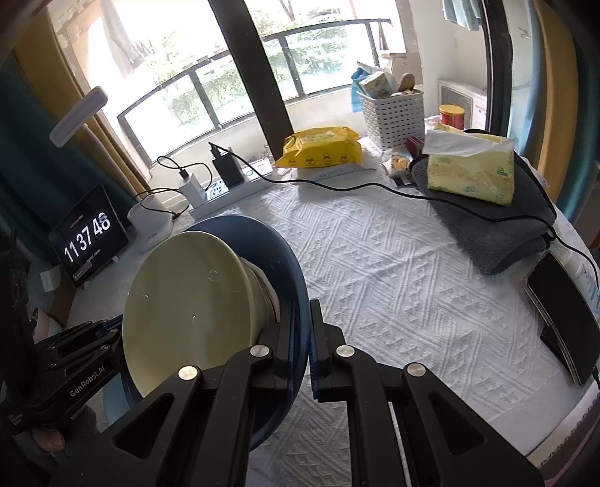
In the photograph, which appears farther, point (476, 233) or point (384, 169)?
point (384, 169)

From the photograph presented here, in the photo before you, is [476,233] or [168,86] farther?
[168,86]

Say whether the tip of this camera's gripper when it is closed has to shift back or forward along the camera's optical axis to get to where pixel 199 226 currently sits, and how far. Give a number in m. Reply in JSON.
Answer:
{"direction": "forward", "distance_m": 0.045}

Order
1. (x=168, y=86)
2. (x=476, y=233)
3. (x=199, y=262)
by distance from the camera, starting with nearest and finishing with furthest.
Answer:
1. (x=199, y=262)
2. (x=476, y=233)
3. (x=168, y=86)

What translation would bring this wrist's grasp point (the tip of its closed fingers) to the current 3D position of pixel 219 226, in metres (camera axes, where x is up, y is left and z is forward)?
(0.050, 0.060, 0.040)

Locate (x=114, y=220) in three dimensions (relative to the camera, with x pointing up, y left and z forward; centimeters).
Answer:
(5.8, 43.2, 42.0)

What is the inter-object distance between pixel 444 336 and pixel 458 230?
0.127 metres

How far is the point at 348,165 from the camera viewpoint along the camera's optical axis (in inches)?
14.39

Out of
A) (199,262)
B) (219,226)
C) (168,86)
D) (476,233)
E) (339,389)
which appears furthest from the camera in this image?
(168,86)

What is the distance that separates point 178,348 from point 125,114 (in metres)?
2.176

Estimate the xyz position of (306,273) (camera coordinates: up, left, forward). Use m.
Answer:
(-0.035, -0.012, 0.278)

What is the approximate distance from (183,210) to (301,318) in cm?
45.7

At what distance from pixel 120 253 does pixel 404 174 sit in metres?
0.627

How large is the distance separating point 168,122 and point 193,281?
6.731ft

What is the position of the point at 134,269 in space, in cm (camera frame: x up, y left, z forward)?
(-5.2, 34.0, 39.5)

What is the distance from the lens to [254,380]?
0.068 meters

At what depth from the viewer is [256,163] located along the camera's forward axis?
0.460 metres

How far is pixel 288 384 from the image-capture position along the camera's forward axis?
2.74 inches

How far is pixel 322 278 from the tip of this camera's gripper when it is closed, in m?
0.140

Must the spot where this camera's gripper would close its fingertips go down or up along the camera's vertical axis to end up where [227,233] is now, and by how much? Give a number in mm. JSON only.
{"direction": "up", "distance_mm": 44}

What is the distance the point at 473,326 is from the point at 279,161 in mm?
365

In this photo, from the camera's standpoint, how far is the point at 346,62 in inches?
58.77

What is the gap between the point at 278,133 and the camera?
511 millimetres

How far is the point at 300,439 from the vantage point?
156 millimetres

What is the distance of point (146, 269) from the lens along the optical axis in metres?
0.143

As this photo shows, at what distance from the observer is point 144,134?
1549 mm

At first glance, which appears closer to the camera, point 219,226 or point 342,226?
point 219,226
